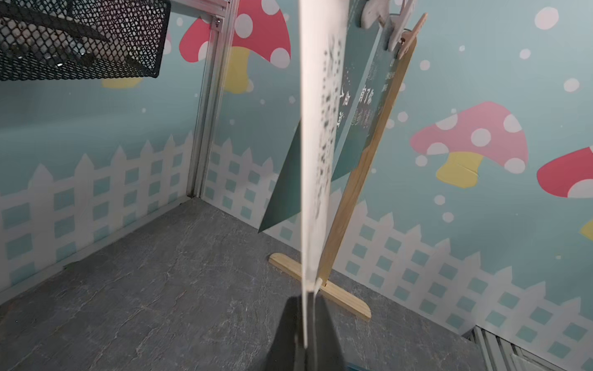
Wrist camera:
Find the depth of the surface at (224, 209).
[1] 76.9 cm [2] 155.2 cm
[1] 76.9 cm
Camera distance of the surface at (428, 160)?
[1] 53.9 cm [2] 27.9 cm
[1] 53.9 cm
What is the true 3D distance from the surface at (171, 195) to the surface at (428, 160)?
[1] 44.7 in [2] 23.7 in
[2] 23.7 in
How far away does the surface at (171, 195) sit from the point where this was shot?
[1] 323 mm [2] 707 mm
[2] 707 mm
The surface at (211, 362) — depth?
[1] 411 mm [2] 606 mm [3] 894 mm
[1] 411 mm
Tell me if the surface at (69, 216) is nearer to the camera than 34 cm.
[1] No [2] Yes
[1] No
